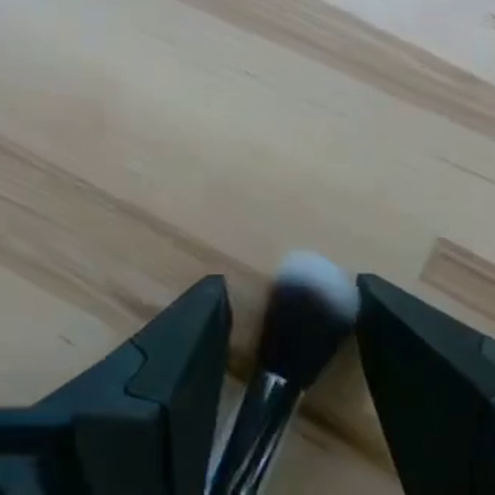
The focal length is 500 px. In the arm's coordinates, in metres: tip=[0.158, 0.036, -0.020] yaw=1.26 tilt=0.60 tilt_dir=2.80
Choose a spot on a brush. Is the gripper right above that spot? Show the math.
Brush: at (302, 308)
Spot straight below the gripper: (298, 298)
Offset right in the image ≈ 0.001 m
Offset up in the image ≈ -0.003 m
Image right, in the arm's axes = (cos(yaw), sin(yaw)) = (cos(1.26), sin(1.26)) = (0.306, 0.952)
Image up, in the arm's axes = (-sin(yaw), cos(yaw)) = (-0.952, 0.306)
Move = offset right × image right + offset up × image up = 0.001 × (0.306, 0.952) + (-0.003) × (-0.952, 0.306) = (0.003, 0.000) m
Goal = tip + move = (0.158, 0.036) + (0.003, 0.000) = (0.161, 0.036) m
Distance to move = √(0.003² + 0.000²) = 0.003 m
Lined up (within 0.02 m)? 0.003 < 0.02, so yes
